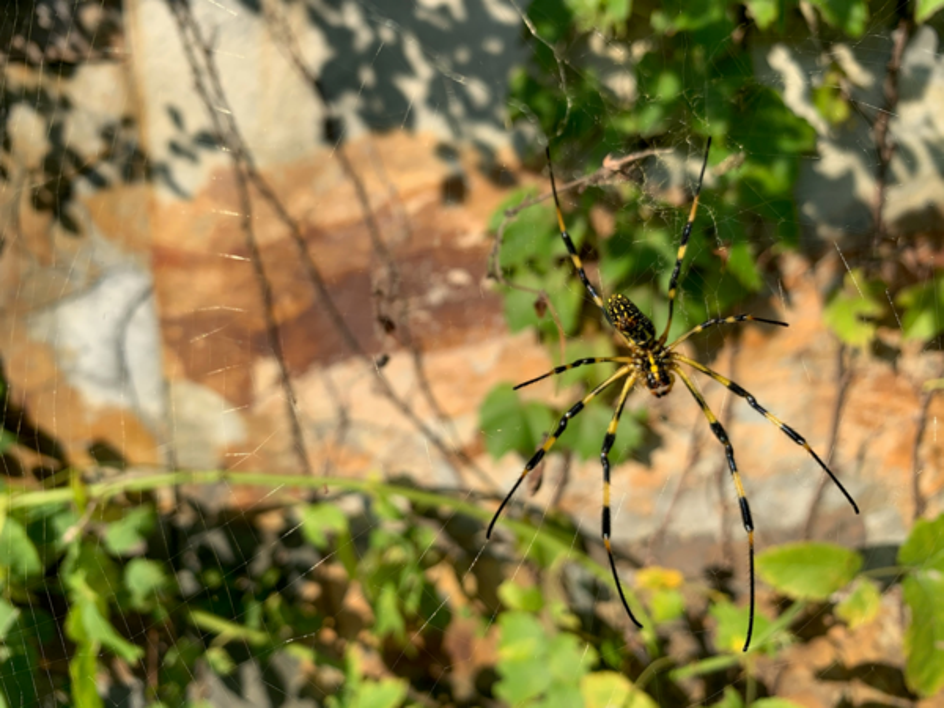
Could you estimate how far the thin branch at 881,129 is from the camera?
A. 35.8 centimeters
B. 78.4 centimeters
A
